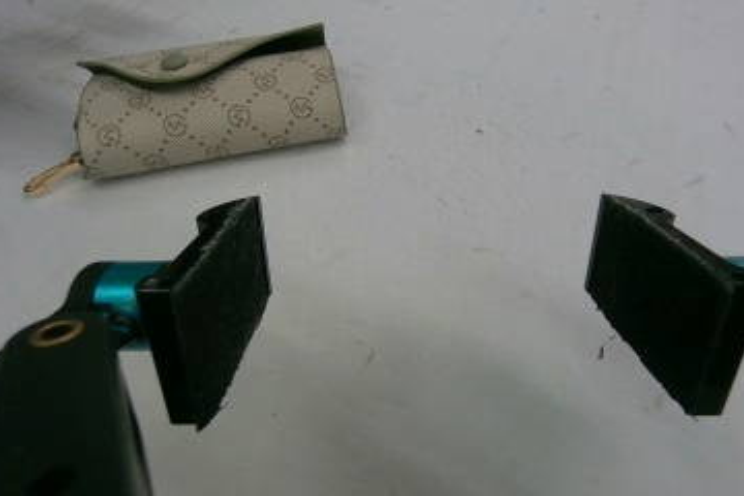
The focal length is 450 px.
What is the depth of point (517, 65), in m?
0.228
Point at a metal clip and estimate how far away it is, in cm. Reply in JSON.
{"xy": [38, 189], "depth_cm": 17.5}
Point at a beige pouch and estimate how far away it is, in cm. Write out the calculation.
Pixel: (201, 102)
Opposite edges: (78, 125), (333, 76)
Size in the image = √((333 - 78)² + (125 - 76)²) = 260 px
True size ≈ 9.8 cm
Depth = focal length · true size / size in the image = 450 · 9.8 / 260 = 17.0 cm
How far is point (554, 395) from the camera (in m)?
0.125
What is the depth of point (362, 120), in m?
0.202
